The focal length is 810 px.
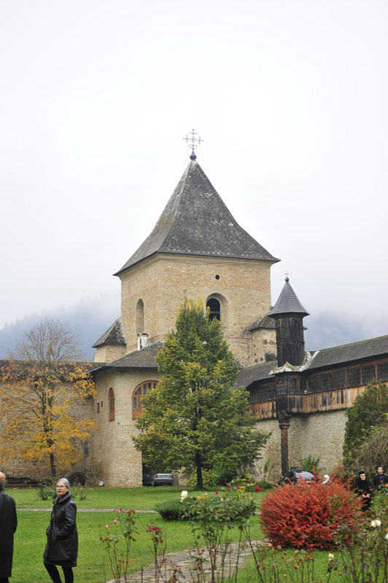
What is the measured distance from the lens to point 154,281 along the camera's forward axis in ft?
144

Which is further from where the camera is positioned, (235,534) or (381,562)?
(235,534)

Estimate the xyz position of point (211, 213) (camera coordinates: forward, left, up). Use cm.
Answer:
(4650, -99, 447)

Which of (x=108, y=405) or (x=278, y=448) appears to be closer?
(x=278, y=448)

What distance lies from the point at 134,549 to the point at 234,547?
1.79 meters

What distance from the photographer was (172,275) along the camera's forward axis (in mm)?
43312

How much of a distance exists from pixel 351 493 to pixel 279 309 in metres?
21.0

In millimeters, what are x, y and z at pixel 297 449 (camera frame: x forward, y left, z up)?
(32344, -4133, -6324)

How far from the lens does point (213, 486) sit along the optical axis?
104 ft

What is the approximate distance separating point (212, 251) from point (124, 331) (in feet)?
25.5

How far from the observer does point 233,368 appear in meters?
32.9

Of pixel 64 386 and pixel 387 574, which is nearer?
pixel 387 574

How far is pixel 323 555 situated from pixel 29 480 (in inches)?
1155

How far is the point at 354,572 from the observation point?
8188 mm

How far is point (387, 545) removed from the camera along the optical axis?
9.49 metres

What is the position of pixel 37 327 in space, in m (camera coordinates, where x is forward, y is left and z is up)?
(42.03, 8.14, -1.88)

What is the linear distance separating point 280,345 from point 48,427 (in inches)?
464

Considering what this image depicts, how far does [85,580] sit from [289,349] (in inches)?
875

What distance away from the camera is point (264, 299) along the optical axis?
1781 inches

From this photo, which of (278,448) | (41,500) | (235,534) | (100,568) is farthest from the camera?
(278,448)

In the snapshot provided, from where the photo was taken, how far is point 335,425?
30422 millimetres

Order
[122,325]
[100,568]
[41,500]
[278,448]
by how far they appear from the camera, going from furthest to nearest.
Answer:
[122,325]
[278,448]
[41,500]
[100,568]

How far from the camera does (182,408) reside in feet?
104
